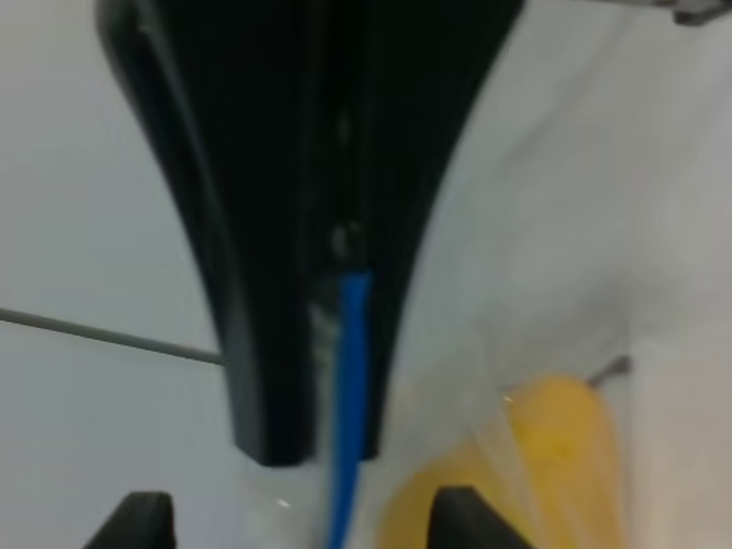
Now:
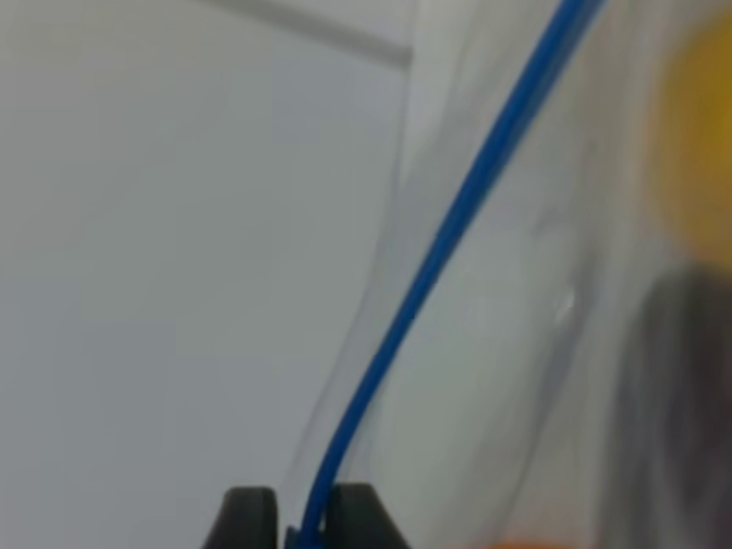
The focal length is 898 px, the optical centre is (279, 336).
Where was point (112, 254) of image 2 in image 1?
out of view
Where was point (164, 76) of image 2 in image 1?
[31, 444]
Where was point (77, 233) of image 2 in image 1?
out of view
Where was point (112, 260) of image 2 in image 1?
out of view
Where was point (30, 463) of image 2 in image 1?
out of view
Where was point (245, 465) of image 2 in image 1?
out of view
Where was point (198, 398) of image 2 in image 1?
out of view
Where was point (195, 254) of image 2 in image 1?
out of view
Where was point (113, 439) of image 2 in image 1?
out of view
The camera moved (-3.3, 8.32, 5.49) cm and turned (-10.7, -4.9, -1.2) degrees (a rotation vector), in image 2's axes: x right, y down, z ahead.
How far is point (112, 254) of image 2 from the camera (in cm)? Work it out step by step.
In image 1: out of view, so can't triangulate
Depth by eye ≈ 39.6 cm
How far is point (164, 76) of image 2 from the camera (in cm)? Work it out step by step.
In image 1: (31, 444)
Lens distortion: small
Without the rotation = (31, 444) rotated by (10.7, 4.9, 1.2) degrees = (113, 271)
Shift in y = 271 − 76 = 195 px
Pixels from centre = 271 − 336 = -65 px
Depth = (focal length × move down − pixels from centre × move ahead) / shift = (898 × 8.32 − (-65) × 5.49) / 195 = (7471.36 − (-356.85)) / 195 = 7828.21 / 195 = 40.1 cm
